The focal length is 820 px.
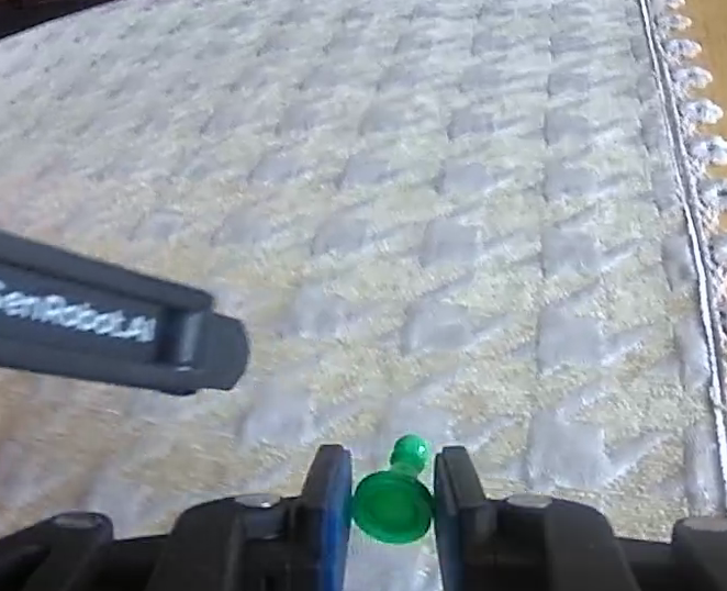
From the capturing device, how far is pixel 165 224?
351mm

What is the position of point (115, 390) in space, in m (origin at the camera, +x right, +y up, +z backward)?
(-0.085, -0.033, -0.273)

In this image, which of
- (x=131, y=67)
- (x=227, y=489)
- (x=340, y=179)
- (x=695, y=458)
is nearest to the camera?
(x=695, y=458)

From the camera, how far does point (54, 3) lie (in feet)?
7.575

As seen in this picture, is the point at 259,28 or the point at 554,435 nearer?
the point at 554,435

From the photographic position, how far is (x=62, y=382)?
28.1 centimetres

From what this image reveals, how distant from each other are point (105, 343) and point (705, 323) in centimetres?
19.2

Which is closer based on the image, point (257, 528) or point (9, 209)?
point (257, 528)

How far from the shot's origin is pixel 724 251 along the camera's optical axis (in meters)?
0.268

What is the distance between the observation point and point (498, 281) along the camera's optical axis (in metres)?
0.281

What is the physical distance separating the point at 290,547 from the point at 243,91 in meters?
0.379

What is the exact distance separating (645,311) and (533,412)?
0.056 meters

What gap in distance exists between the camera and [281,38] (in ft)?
1.624

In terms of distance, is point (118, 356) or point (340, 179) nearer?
point (118, 356)

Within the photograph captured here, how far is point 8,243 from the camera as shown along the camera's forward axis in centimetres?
10.6

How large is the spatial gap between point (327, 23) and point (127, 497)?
1.165 feet

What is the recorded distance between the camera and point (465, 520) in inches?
4.03

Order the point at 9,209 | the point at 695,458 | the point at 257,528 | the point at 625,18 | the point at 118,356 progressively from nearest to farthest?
the point at 257,528, the point at 118,356, the point at 695,458, the point at 9,209, the point at 625,18

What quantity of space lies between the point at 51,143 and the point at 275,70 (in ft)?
0.448

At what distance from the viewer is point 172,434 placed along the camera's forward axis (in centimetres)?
25.3

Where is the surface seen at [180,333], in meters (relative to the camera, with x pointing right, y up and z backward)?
(-0.030, -0.006, -0.132)

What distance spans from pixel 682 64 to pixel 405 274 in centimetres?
20.3

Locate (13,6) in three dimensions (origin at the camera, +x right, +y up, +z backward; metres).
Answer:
(-1.158, 0.941, -2.409)
